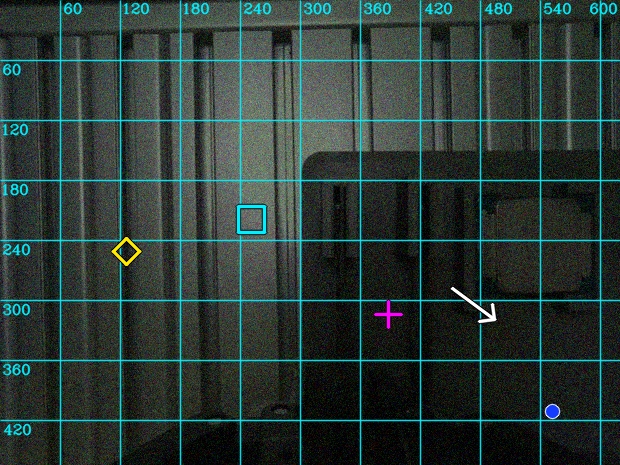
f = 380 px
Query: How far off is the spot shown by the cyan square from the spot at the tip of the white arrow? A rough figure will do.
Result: about 5 inches
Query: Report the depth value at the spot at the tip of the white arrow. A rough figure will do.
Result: about 7 inches
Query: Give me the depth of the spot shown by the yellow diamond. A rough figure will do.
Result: about 8 inches
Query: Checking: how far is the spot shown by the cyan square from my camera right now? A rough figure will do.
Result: about 8 inches
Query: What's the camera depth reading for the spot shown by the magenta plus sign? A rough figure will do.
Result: about 7 inches
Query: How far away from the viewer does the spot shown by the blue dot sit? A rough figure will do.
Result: about 7 inches
